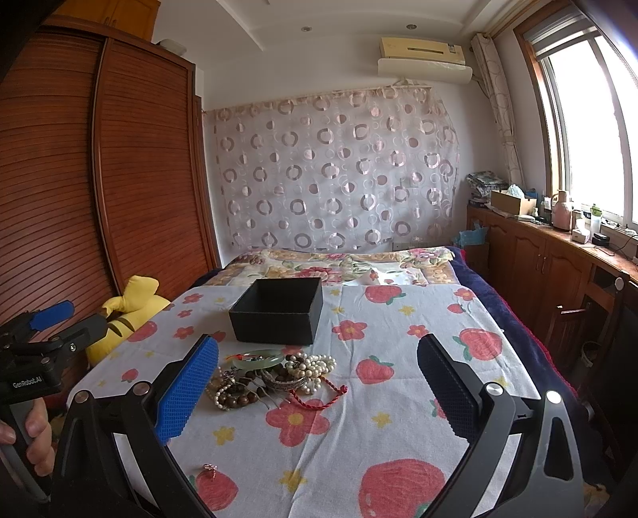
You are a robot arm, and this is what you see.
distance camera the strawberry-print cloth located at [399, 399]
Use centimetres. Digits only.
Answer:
24.2
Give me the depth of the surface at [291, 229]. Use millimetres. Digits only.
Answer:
2307
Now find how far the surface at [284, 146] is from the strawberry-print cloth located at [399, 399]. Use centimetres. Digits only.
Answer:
222.5
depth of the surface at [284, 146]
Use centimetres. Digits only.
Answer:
202.8
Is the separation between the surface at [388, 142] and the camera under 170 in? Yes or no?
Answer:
Yes
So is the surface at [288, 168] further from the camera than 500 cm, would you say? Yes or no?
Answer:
No
